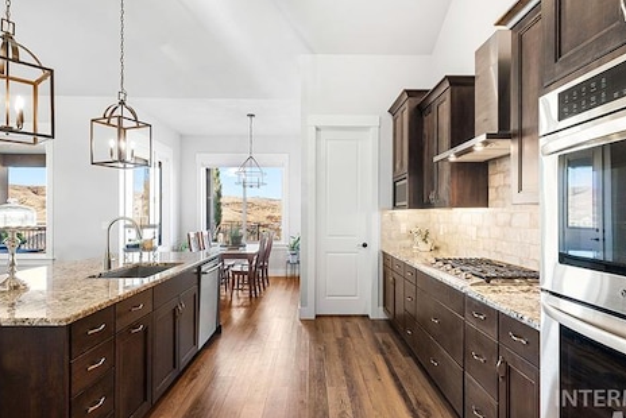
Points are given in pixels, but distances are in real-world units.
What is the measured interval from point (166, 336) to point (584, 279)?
2629 mm

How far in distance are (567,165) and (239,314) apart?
186 inches

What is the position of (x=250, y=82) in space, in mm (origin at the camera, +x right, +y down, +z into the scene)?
(-877, -1778, 5872)

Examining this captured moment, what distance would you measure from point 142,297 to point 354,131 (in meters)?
3.46

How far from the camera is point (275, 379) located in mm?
3356

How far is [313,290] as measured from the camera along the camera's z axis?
17.1 feet

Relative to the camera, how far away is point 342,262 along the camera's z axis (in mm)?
5282

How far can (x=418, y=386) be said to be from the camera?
3.21m

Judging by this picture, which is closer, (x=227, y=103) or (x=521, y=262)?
(x=521, y=262)

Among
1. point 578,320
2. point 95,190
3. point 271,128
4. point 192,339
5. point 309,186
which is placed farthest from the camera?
point 271,128

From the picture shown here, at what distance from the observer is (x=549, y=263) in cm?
143

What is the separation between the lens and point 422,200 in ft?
14.0

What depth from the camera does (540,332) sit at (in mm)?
1574

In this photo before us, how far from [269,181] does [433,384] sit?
21.5ft

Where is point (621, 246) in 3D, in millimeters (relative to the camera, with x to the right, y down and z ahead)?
(831, 99, 1109)

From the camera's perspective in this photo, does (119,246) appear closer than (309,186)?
No

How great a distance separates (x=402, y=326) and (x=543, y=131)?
2971 millimetres

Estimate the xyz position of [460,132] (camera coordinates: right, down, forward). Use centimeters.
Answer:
(123, -63, 342)

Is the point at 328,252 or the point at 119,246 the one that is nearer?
the point at 328,252

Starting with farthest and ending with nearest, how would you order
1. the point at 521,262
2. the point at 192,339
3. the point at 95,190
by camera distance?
the point at 95,190 → the point at 192,339 → the point at 521,262

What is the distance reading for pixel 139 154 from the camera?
279 inches

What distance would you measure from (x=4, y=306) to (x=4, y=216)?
55cm

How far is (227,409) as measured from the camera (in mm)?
2870
